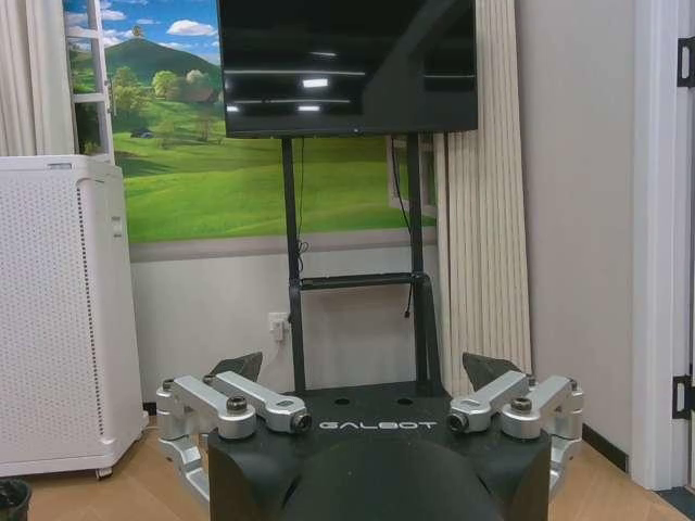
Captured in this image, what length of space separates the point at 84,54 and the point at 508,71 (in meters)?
1.758

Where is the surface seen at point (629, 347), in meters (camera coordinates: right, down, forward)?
(0.882, 0.257, 1.292)

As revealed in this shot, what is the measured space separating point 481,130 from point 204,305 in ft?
4.587

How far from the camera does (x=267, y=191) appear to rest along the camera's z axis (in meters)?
1.853

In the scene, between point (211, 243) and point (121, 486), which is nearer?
point (121, 486)

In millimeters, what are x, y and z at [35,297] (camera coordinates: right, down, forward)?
(-964, 106, 1328)

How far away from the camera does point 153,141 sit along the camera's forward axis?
5.931 ft

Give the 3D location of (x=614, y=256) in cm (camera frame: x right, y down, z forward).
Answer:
(86.1, -2.4, 133.3)

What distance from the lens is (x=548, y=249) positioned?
167.6 centimetres

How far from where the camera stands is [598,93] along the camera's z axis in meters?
1.346

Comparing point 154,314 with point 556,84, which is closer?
point 556,84

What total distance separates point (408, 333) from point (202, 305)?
93.7cm

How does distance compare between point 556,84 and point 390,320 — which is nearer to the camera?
point 556,84

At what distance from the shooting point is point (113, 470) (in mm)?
1479

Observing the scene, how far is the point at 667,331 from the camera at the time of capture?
47.99 inches

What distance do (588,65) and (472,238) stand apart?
0.720 m

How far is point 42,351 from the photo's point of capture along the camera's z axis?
1.344 metres

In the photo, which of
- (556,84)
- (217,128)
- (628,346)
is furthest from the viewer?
(217,128)

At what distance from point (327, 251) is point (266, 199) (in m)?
0.350

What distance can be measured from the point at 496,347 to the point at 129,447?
153.2 centimetres

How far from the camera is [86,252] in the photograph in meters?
1.335

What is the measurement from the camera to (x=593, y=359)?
1457mm

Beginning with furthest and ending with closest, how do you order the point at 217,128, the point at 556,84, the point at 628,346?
the point at 217,128 > the point at 556,84 > the point at 628,346
